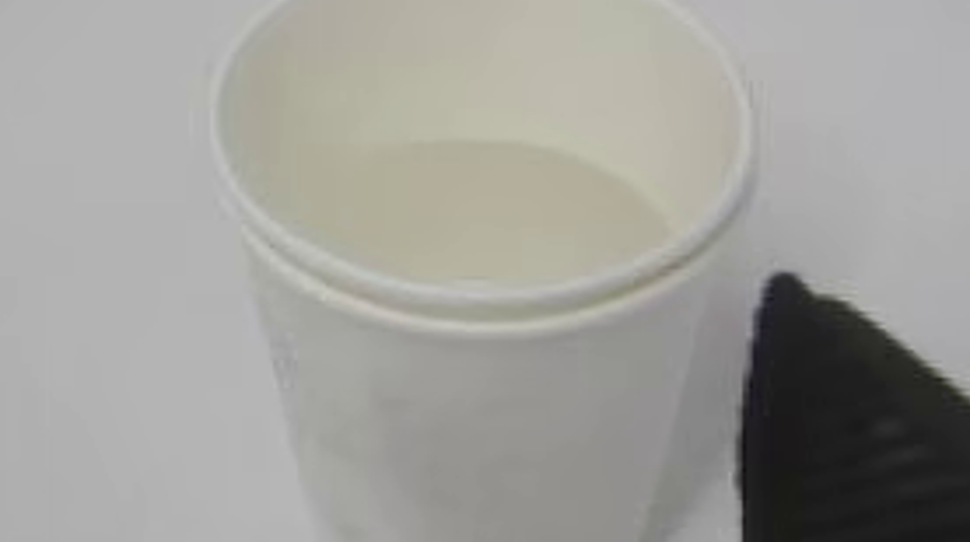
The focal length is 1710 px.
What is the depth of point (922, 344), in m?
0.30
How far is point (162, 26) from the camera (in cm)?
39.4
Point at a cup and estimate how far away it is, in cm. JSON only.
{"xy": [488, 152], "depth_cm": 26.8}
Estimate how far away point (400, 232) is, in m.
0.27
